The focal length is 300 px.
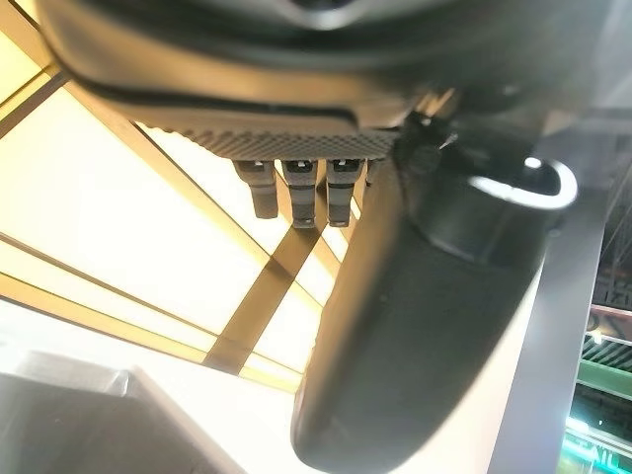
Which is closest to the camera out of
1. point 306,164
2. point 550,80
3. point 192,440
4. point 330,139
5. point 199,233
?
point 550,80

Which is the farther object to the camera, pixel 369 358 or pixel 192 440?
pixel 192 440

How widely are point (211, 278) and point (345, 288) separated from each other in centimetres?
68.3

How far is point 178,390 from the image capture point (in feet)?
1.447

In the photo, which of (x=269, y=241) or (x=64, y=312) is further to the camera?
(x=269, y=241)

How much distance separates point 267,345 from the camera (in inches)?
35.67

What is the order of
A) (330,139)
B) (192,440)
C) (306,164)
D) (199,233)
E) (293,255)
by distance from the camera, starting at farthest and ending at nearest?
(293,255) > (199,233) > (192,440) > (306,164) > (330,139)

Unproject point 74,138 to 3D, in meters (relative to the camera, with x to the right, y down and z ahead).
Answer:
(-0.364, -0.162, 0.427)

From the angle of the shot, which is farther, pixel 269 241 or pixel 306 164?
pixel 269 241

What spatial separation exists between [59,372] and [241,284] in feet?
1.376

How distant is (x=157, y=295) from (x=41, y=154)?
0.965ft

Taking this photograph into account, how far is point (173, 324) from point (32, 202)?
32.7cm

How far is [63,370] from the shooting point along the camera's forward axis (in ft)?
1.195

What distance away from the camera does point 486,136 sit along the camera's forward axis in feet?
0.177

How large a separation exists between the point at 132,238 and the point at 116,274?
0.066m

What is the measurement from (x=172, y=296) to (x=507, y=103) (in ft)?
2.233

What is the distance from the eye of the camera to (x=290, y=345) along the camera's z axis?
1013 mm

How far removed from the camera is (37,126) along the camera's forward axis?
39.2 centimetres

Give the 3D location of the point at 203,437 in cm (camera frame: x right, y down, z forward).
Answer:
(-15.0, 21.9, 35.9)

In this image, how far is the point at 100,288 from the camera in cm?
50.2

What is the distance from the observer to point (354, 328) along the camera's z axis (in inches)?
2.51

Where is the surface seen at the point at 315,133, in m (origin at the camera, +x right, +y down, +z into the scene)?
(-0.004, -0.027, 0.069)

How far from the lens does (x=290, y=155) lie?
8.3 centimetres
